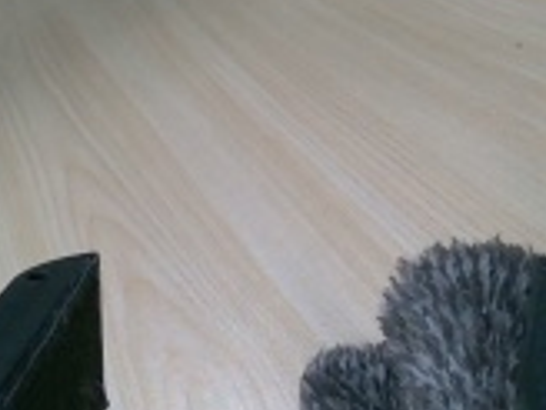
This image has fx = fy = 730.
Give me the range from the camera to point 371,178.
21.3 cm

What's the depth to point 507,238?
18.0 cm

Would point 341,375 be more than 20 cm from the camera in this shot? Answer yes or no.
No

Estimate the camera's range to point 544,348.
9.2 cm

Is it point 164,31 or point 221,265 that's farther from the camera?
Point 164,31

What's the z-distance of point 497,255 from the camera?
13.7 cm

Give me the direct distance from point 371,178 to point 164,31.
15.4 cm

What's the as-the-crow-flies distance from point 497,255 to point 341,375?
4.0 cm

